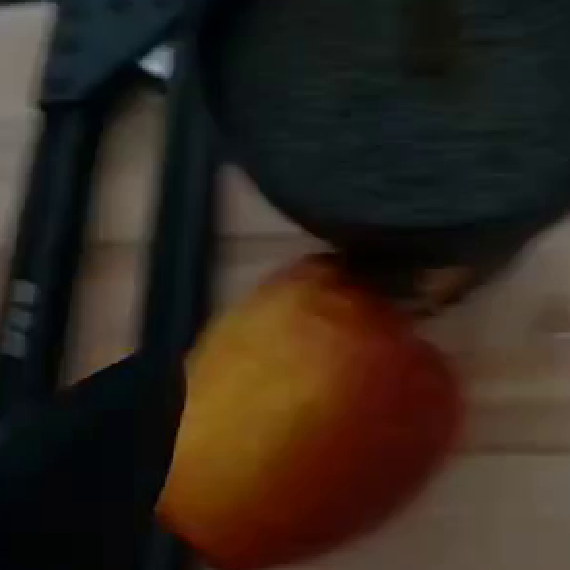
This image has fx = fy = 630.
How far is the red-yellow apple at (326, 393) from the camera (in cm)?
16.3
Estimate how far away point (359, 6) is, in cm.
17.2
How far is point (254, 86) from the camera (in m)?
0.167
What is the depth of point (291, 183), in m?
0.153
